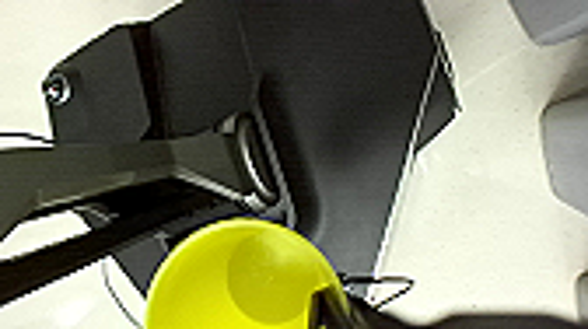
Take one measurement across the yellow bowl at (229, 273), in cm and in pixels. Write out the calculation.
Physical size ≈ 8.4 cm
Endpoints: (155, 273), (334, 273)
Size in pixels = 334 − 155 = 179 px
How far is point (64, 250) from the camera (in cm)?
19.9
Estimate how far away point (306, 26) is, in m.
0.43
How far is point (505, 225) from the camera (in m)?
0.66
